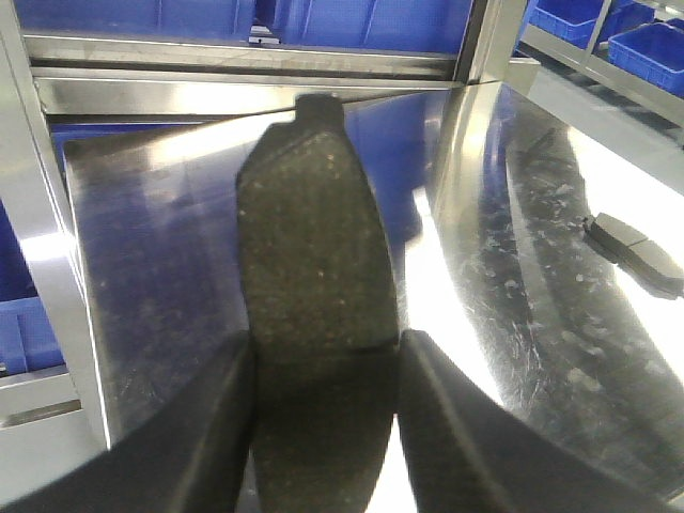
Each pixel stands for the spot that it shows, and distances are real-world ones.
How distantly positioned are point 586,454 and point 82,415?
101.1 centimetres

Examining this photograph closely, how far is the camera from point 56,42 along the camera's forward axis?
56.4 centimetres

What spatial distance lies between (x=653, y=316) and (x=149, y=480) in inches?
19.14

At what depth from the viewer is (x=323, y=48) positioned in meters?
0.72

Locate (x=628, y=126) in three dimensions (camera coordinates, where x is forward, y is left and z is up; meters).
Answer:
(2.767, -1.548, 0.552)

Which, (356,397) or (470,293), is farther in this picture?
(470,293)

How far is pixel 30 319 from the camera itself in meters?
0.81

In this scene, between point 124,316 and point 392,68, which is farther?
point 392,68

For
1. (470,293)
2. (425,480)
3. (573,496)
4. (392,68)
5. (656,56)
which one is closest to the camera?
(573,496)

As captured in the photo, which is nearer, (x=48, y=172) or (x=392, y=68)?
(x=48, y=172)

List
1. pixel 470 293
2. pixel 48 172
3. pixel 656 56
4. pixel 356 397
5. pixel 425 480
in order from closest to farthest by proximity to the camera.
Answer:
pixel 425 480 → pixel 356 397 → pixel 470 293 → pixel 48 172 → pixel 656 56

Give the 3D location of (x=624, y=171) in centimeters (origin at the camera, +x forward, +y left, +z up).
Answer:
(63.5, -35.0, 7.3)

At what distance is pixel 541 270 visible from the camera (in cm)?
48.1

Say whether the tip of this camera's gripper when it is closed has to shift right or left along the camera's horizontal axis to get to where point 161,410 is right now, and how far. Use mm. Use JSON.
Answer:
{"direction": "left", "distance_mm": 26}

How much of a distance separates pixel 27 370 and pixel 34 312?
13.7 cm

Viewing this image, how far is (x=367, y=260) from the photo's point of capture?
0.359 feet

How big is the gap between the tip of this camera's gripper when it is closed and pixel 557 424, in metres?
0.30

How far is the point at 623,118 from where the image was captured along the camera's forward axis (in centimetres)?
284.1

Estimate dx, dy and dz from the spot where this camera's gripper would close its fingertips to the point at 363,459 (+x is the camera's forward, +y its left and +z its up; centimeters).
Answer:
(0.1, -0.7, -2.2)

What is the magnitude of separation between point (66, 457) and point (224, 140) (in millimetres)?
816

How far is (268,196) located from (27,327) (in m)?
0.85

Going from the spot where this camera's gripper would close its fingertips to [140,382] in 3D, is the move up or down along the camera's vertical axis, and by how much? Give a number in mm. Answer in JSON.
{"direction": "down", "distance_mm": 71}

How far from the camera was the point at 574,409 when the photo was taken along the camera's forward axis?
1.217ft

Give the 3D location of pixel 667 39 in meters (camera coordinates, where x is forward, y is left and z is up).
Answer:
(2.742, -1.736, 1.000)

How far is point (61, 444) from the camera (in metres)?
1.07

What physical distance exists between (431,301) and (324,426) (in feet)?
1.09

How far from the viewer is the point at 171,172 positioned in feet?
1.82
